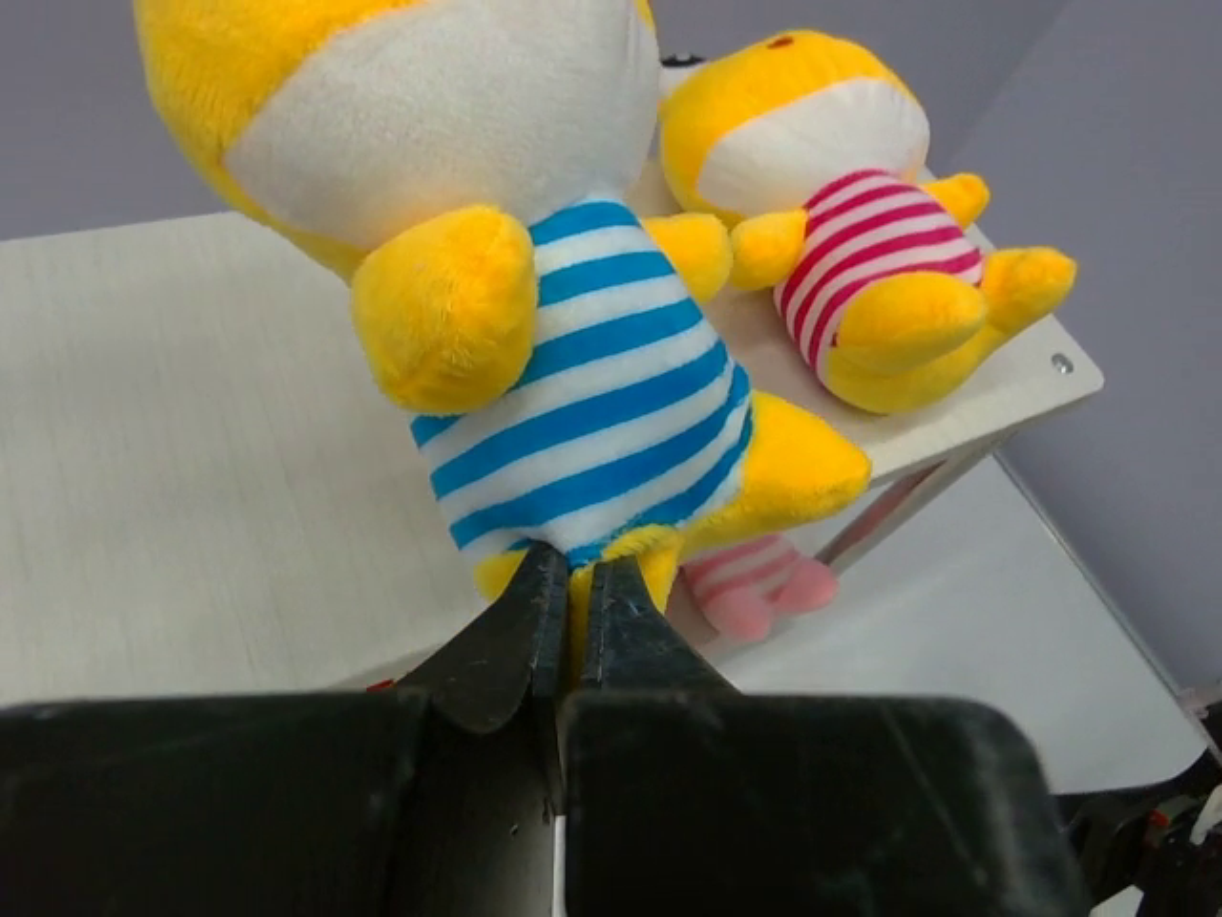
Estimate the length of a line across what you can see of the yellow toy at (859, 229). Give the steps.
Physical size ≈ 18.0 cm
Edges: (698, 59), (983, 360)
Size in the image = √((983 - 698)² + (360 - 59)²) = 415 px
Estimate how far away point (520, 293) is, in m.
0.116
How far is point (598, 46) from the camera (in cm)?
12.6
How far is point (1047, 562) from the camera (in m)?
0.752
